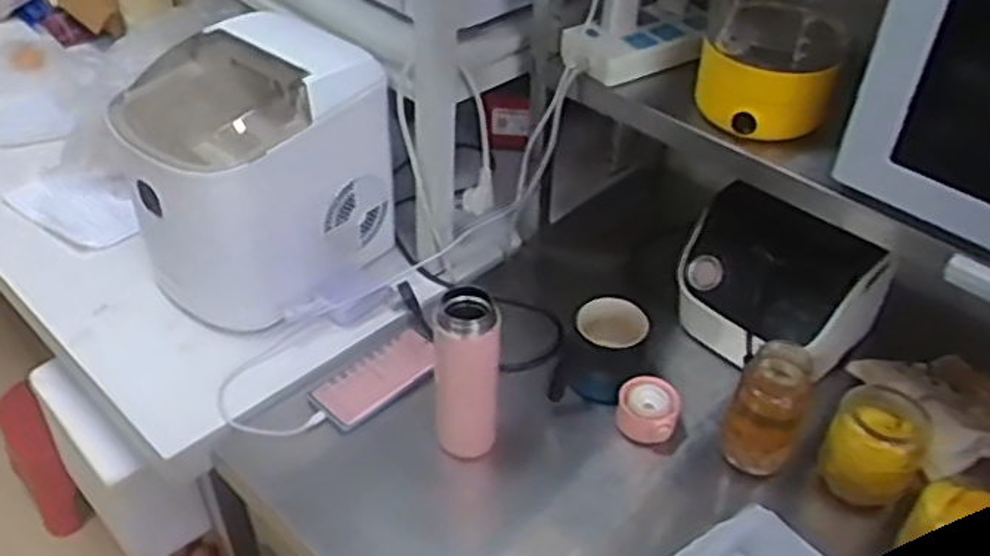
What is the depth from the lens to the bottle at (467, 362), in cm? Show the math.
Edge pixels: (466, 285), (466, 459)
True size across the view ≈ 17.8 cm
Size in the image = 459 - 285 = 174 px
Focal length ≈ 880 px
Distance = focal length · true size / size in the image = 880 · 17.8 / 174 = 90.0 cm
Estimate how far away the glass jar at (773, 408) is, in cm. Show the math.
Edge pixels: (797, 345), (741, 471)
True size across the view ≈ 14.0 cm
Size in the image = √((797 - 741)² + (471 - 345)²) = 138 px
Distance = focal length · true size / size in the image = 880 · 14.0 / 138 = 89.3 cm
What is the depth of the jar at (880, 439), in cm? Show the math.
Edge pixels: (894, 391), (853, 506)
True size across the view ≈ 12.2 cm
Size in the image = √((894 - 853)² + (506 - 391)²) = 122 px
Distance = focal length · true size / size in the image = 880 · 12.2 / 122 = 88.0 cm
